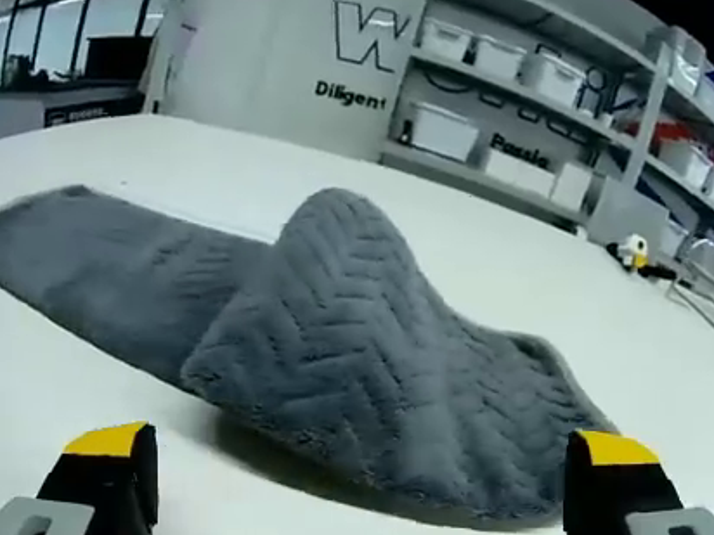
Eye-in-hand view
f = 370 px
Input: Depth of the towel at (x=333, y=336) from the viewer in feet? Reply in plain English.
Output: 0.5 feet, roughly.
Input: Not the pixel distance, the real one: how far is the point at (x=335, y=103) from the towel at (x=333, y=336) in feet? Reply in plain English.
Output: Around 8.4 feet, point to point.
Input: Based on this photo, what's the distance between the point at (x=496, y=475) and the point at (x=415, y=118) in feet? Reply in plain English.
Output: Estimated: 7.0 feet.
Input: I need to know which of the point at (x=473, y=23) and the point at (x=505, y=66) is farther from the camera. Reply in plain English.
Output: My answer is the point at (x=473, y=23).
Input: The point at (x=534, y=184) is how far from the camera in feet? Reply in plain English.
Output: I'd estimate 6.7 feet.
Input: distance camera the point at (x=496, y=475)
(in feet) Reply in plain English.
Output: I'd estimate 0.5 feet.
